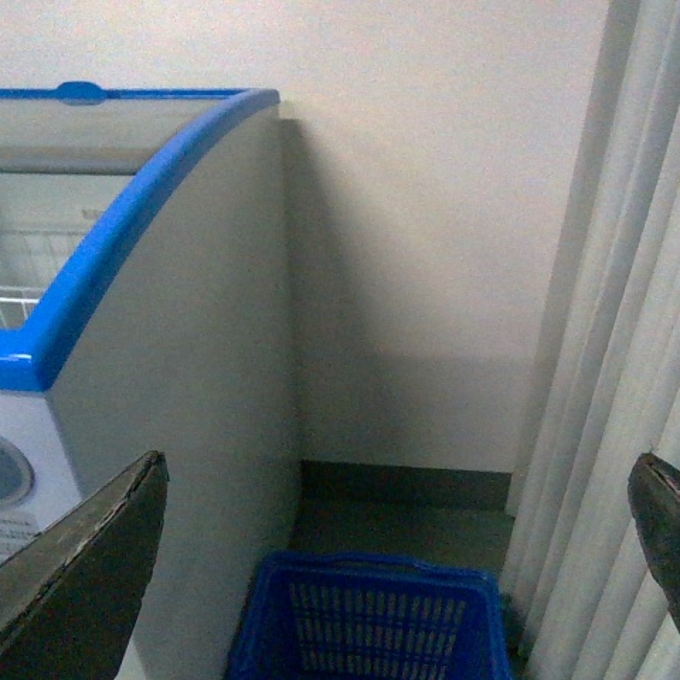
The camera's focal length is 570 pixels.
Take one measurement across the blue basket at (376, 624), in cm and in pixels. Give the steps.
Real size ~ 32.0 cm
Edge pixels: (242, 615), (500, 615)
Size in pixels = 500 - 242 = 258 px
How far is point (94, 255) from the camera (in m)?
0.352
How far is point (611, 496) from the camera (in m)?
0.567
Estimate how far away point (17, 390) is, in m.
0.296
